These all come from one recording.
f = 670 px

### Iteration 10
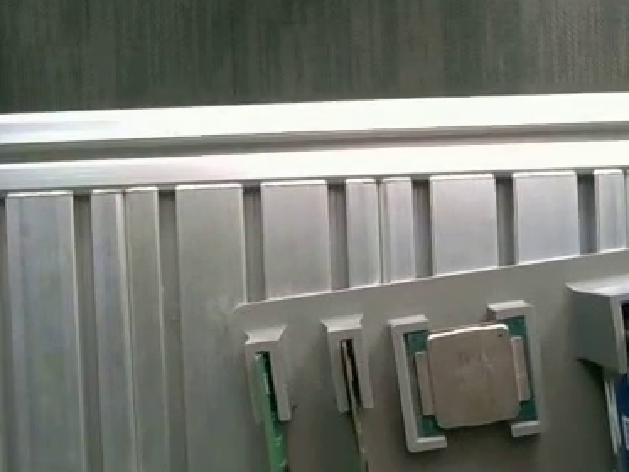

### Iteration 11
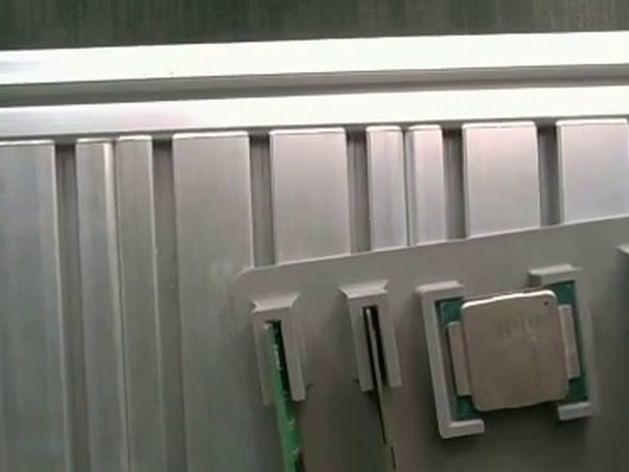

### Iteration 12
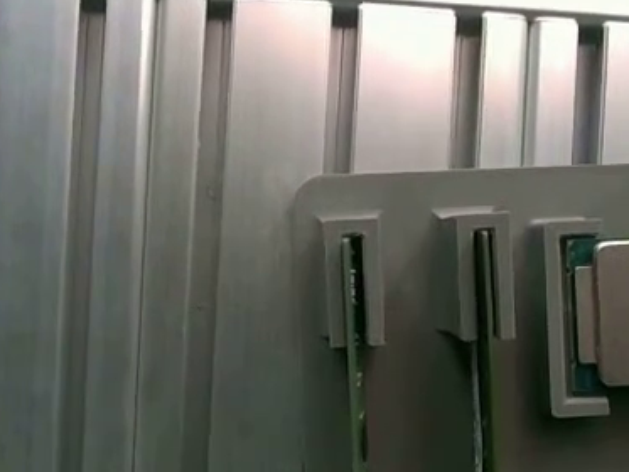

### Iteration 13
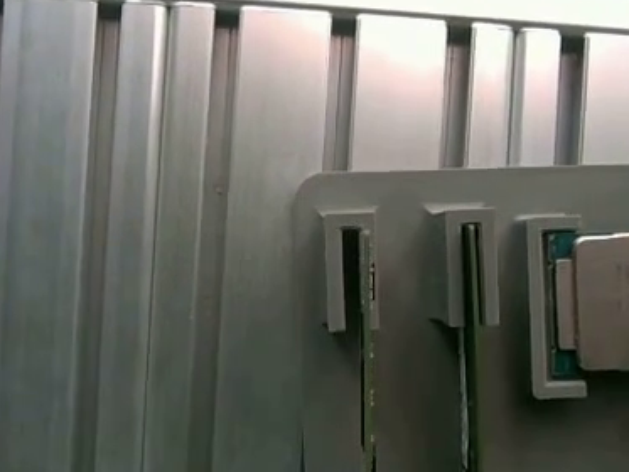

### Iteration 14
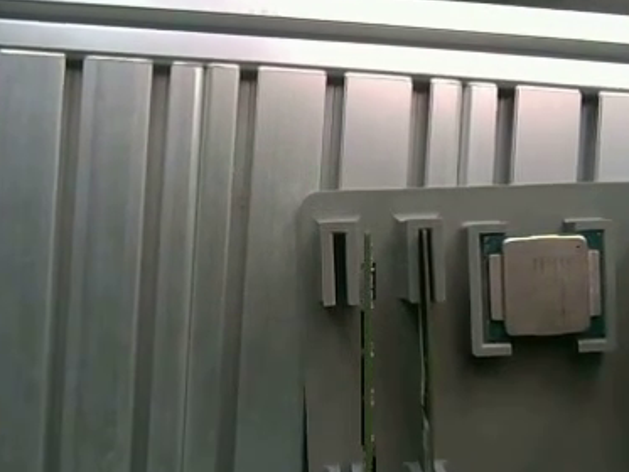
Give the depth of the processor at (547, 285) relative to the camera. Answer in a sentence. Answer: Measured from the camera, the processor at (547, 285) is 11.2 inches away.
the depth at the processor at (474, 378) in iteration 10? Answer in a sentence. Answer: Measured from the camera, the processor at (474, 378) in iteration 10 is 11.5 inches away.
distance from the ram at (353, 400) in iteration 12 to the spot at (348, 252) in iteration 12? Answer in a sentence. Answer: The actual distance between the ram at (353, 400) in iteration 12 and the spot at (348, 252) in iteration 12 is close to 1.6 inches.
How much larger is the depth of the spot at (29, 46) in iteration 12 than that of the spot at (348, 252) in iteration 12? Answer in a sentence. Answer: The depth of the spot at (29, 46) in iteration 12 minus the depth of the spot at (348, 252) in iteration 12 comes out to 1.2 inches.
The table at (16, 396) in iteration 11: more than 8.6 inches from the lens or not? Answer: Yes.
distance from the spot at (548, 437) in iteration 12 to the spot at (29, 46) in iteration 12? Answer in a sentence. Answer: The distance of the spot at (548, 437) in iteration 12 from the spot at (29, 46) in iteration 12 is about 8.0 inches.
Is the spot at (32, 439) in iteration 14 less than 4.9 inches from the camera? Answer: No.
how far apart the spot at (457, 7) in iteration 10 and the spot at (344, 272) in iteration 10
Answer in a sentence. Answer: In the real scene, the spot at (457, 7) in iteration 10 and the spot at (344, 272) in iteration 10 are separated by 38.6 inches, point to point.
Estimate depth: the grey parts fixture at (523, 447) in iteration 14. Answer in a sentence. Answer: The grey parts fixture at (523, 447) in iteration 14 sits 11.7 inches from the camera.
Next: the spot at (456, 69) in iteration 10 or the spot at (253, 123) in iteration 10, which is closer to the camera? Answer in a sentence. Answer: Between the spot at (456, 69) in iteration 10 and the spot at (253, 123) in iteration 10, the one closer to the camera is the spot at (253, 123) in iteration 10.
